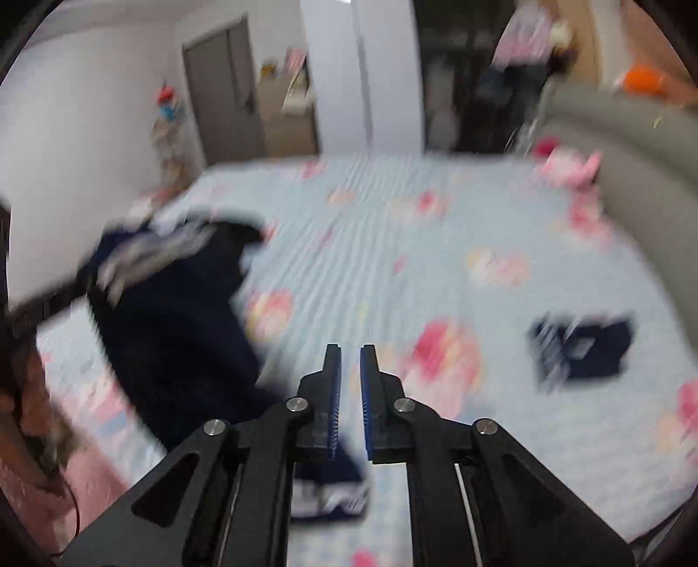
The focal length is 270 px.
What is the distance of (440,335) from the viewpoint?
0.973ft

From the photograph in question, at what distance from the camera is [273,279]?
35.9 centimetres

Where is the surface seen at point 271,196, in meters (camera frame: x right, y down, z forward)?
(-0.155, -0.180, 0.517)

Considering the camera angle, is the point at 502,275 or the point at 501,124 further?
the point at 501,124

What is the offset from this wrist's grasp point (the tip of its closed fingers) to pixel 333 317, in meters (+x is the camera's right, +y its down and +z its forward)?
(-0.018, 0.004, 0.195)

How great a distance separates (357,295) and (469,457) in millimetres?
289

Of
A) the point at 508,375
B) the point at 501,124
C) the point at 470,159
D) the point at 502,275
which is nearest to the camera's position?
the point at 508,375

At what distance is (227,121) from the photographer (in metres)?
2.263

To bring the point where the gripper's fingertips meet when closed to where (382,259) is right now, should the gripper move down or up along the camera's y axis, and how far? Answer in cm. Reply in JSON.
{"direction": "up", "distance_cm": 7.2}

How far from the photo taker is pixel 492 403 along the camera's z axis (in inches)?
9.15

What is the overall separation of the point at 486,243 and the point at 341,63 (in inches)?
70.15

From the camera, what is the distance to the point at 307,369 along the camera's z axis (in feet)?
0.904

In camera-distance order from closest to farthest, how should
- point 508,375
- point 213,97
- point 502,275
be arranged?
point 508,375 → point 502,275 → point 213,97

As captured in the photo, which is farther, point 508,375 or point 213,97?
point 213,97

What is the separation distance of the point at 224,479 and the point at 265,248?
38.0 centimetres

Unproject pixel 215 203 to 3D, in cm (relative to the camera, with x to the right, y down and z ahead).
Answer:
(-28.6, -17.5, 51.6)

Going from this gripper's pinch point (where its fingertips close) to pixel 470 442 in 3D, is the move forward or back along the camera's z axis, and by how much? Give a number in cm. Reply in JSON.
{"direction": "back", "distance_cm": 6.7}

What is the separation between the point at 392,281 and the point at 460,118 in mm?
1880

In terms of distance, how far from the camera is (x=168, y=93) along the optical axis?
163.8 cm

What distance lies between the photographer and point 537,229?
40.8 centimetres

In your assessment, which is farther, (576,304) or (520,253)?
(520,253)

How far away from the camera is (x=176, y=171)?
2.097m

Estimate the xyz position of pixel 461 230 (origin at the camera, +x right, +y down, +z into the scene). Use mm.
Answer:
(199, -93, 430)

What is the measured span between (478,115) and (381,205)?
1753 mm

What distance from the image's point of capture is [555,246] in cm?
36.9

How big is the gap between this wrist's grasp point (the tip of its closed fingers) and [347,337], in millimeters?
177

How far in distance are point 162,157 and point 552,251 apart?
9.134 ft
